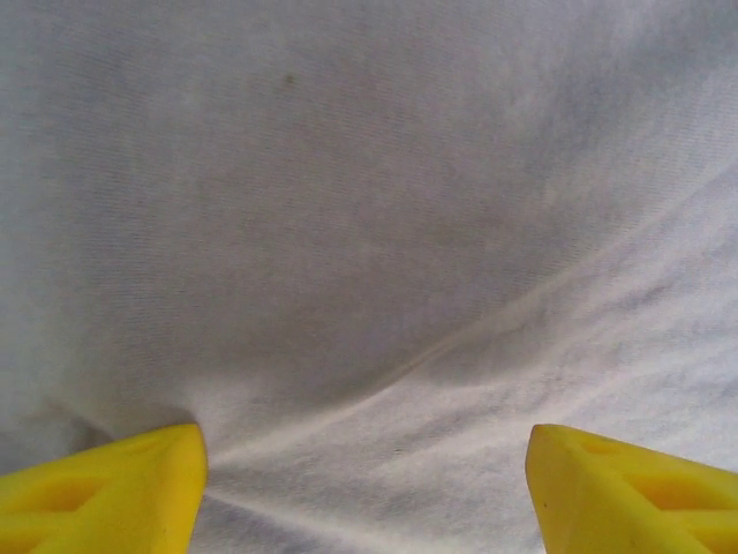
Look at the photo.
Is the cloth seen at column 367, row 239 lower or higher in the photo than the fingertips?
higher
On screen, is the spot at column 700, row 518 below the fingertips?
yes
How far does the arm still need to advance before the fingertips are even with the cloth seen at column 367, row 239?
13 millimetres
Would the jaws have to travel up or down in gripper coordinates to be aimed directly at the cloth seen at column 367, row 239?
up
